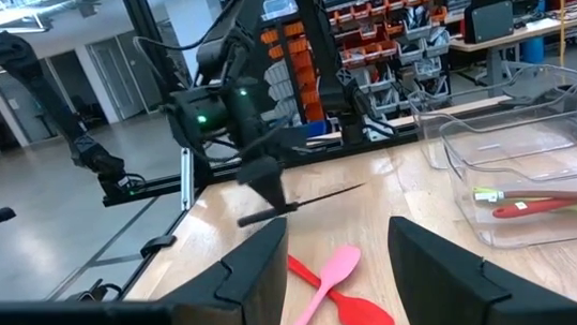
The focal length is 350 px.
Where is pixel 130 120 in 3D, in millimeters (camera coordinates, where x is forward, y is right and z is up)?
(5873, -2633, 691)

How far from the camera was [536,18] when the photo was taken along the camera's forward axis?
207.3cm

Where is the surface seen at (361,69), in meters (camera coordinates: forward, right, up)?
(2.306, 0.489, 0.621)

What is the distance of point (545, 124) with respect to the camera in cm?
61.2

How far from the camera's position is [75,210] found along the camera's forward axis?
11.804 feet

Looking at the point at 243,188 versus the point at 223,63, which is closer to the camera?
the point at 223,63

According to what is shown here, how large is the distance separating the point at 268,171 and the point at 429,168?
308 millimetres

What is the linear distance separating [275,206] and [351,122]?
291mm

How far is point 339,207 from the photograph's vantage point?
562 millimetres

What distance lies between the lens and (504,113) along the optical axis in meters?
0.679

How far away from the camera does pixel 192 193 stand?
2.465ft

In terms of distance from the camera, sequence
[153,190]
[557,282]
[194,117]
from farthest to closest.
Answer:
[153,190] → [194,117] → [557,282]

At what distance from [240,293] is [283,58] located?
2.847 m

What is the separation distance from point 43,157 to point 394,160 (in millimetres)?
6125

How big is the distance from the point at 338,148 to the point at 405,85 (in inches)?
69.15

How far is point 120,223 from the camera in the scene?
3.003m

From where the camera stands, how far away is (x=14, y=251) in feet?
10.051

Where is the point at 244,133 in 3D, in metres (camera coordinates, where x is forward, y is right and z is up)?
(0.508, -0.063, 0.042)

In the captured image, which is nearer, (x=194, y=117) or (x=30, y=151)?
(x=194, y=117)

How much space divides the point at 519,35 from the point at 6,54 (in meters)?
2.349

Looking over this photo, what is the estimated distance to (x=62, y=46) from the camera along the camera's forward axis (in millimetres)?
5299

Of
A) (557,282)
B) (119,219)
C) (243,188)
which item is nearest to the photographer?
(557,282)
